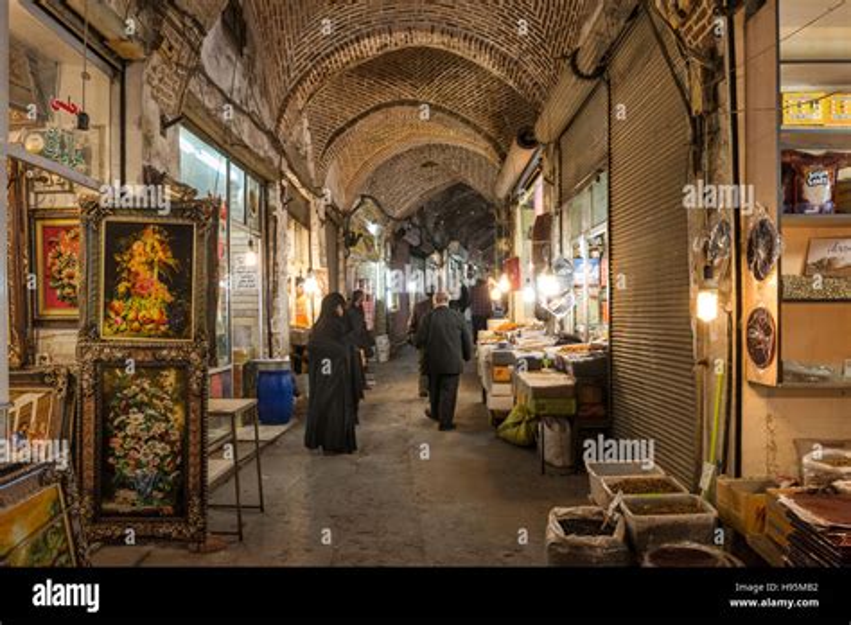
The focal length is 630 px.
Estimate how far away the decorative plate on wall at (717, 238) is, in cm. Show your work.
Opposite edges: (718, 220), (717, 263)
Actual size ≈ 29.9 cm
Apparent size = √((718 − 717)² + (263 − 220)²) = 43 px
Depth = focal length × actual size ÷ apparent size = 630 × 29.9 ÷ 43 = 438.1 cm
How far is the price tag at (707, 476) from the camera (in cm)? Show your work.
Opposite edges: (710, 462), (702, 494)
Actual size ≈ 23.6 cm
Apparent size = √((710 − 702)² + (494 − 462)²) = 33 px
Depth = focal length × actual size ÷ apparent size = 630 × 23.6 ÷ 33 = 450.5 cm
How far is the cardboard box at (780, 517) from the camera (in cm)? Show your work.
Opposite edges: (793, 486), (778, 546)
Actual size ≈ 34.3 cm
Apparent size = √((793 − 778)² + (546 − 486)²) = 62 px
Depth = focal length × actual size ÷ apparent size = 630 × 34.3 ÷ 62 = 348.5 cm
